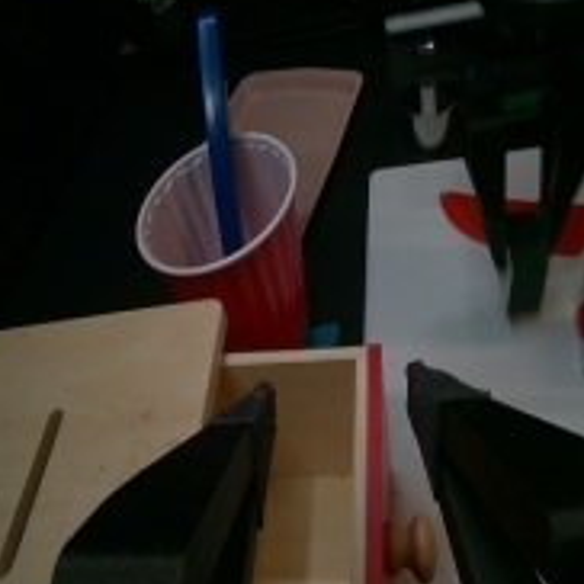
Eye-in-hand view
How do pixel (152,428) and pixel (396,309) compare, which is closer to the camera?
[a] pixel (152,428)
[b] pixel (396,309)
a
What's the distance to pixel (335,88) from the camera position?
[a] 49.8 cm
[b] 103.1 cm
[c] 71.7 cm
a
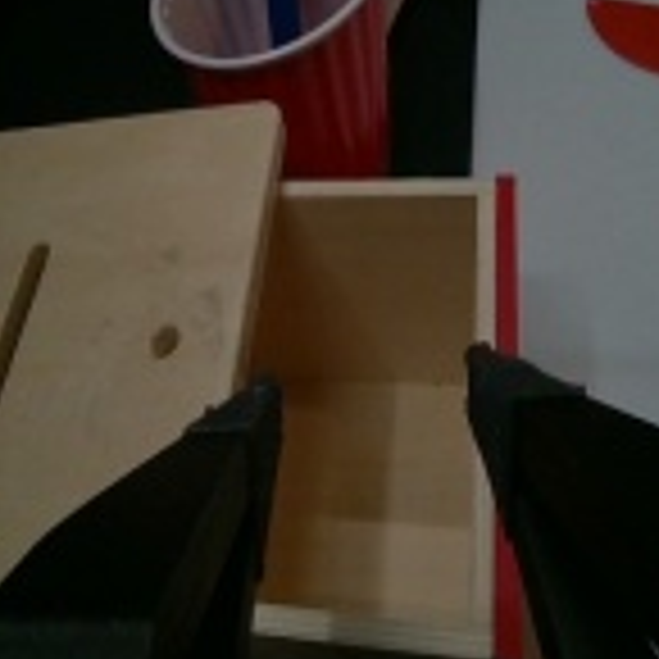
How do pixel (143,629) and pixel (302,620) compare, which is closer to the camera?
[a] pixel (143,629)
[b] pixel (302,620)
a
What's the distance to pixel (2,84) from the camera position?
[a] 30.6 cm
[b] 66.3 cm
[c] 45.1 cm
c
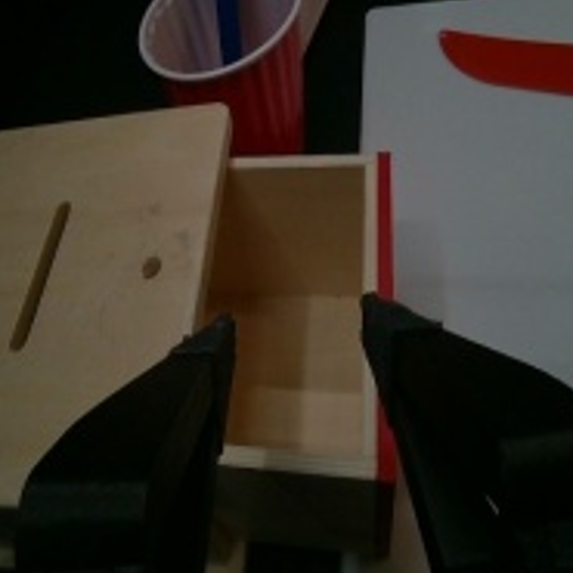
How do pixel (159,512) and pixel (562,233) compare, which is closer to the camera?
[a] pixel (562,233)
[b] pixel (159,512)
b
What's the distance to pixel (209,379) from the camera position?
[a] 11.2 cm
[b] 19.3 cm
a
